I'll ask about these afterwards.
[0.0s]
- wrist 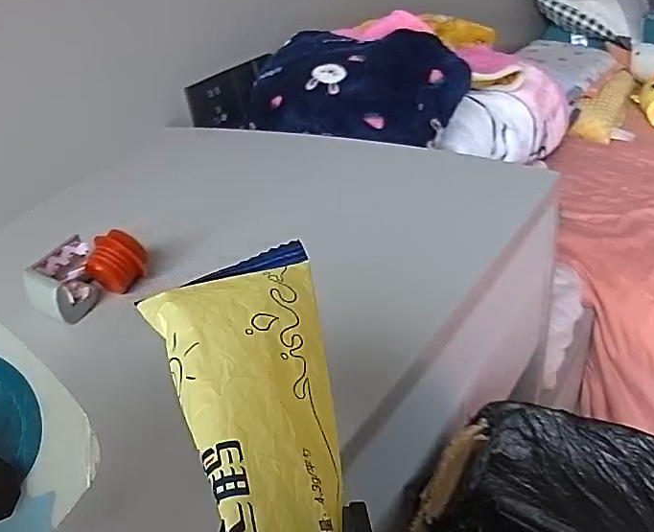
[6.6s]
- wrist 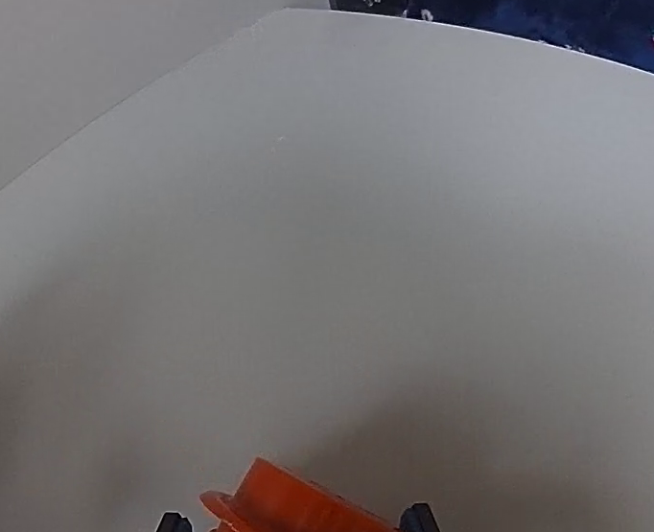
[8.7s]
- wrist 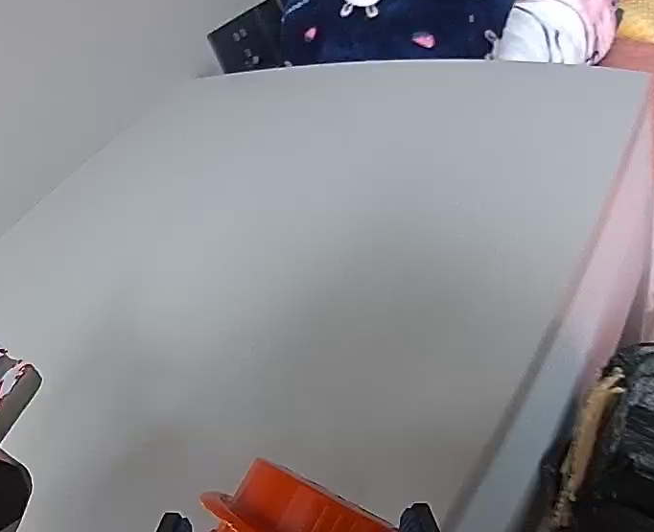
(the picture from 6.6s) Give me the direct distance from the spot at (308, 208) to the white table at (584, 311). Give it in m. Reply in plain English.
0.105 m or so.

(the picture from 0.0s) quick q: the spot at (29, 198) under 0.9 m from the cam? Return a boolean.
true

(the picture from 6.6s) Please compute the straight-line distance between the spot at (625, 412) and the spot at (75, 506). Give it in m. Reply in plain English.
Roughly 0.150 m.

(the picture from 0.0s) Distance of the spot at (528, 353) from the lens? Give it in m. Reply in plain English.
Looks like 0.503 m.

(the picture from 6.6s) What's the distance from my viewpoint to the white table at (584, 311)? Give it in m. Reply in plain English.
Looks like 0.158 m.

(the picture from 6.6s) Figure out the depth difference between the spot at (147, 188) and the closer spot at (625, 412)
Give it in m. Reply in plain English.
It's 0.119 m deeper.

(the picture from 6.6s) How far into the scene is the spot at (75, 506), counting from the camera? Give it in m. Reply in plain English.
About 0.142 m from the camera.

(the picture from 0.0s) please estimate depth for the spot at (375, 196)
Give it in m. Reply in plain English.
Maybe 0.460 m.

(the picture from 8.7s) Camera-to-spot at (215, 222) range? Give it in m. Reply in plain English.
Roughly 0.373 m from the viewpoint.

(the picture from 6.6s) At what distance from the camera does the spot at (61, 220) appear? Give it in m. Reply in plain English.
I'd say 0.252 m.

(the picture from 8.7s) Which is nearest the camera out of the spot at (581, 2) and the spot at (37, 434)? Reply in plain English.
Going with the spot at (37, 434).

